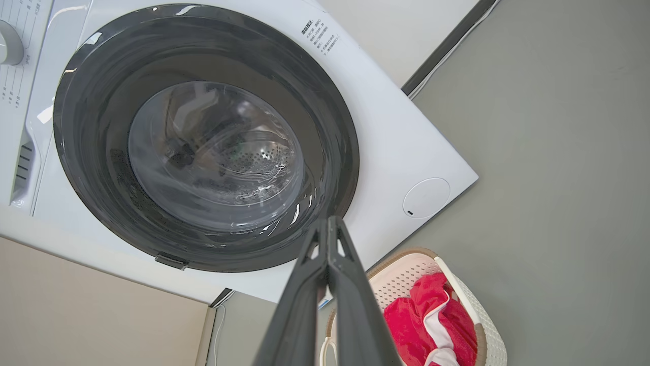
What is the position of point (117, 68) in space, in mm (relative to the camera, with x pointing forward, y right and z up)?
(356, -301, 199)

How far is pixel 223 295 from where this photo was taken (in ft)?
5.672

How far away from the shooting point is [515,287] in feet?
1.454

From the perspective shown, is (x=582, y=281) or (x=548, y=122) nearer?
(x=582, y=281)

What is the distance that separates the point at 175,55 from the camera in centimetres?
35.5

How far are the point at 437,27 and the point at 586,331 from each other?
1.120 metres

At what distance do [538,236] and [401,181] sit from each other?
27.3 cm

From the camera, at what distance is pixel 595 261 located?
375 millimetres

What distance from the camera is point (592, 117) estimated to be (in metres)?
0.479

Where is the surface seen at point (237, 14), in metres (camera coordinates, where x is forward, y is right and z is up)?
(0.339, -0.119, 0.262)

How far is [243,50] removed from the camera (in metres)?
0.361

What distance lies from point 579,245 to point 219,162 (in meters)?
0.677

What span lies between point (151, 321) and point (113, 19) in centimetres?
179.4

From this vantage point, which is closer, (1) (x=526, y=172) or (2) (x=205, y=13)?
(2) (x=205, y=13)

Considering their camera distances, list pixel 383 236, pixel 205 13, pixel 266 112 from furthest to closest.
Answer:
1. pixel 383 236
2. pixel 266 112
3. pixel 205 13

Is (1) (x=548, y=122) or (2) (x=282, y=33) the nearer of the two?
(2) (x=282, y=33)

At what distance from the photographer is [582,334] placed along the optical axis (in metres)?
0.346

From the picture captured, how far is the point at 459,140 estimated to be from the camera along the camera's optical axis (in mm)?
732

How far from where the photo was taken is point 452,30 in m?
1.010

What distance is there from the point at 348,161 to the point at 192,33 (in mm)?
314

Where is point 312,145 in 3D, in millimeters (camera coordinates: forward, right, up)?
(468, -22, 111)

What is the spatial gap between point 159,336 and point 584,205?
2.071 meters

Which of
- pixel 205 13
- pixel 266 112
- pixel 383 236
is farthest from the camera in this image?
pixel 383 236
